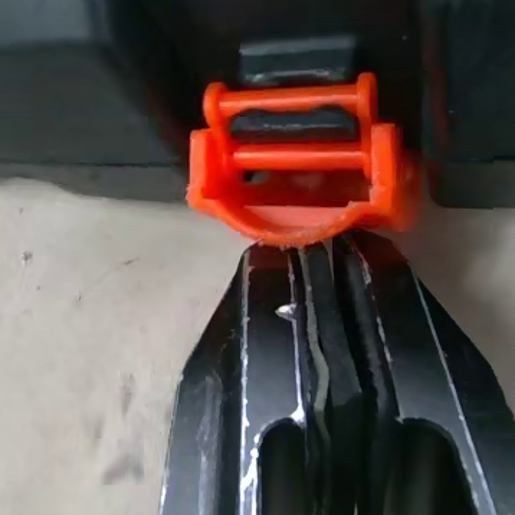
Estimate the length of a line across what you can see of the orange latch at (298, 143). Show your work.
Physical size: about 2.0 cm
Edge pixels: (295, 88), (305, 244)
Size in pixels = sqrt((305 - 295)^2 + (244 - 88)^2) = 156 px
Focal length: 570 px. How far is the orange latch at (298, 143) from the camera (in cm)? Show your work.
Depth = focal length * physical size / size in pixels = 570 * 2.0 / 156 = 7.3 cm
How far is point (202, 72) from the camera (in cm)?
8.4
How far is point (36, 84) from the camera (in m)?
0.08
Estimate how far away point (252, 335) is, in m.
0.07
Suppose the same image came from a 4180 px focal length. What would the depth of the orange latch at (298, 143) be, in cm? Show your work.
Depth = focal length * physical size / size in pixels = 4180 * 2.0 / 156 = 53.6 cm
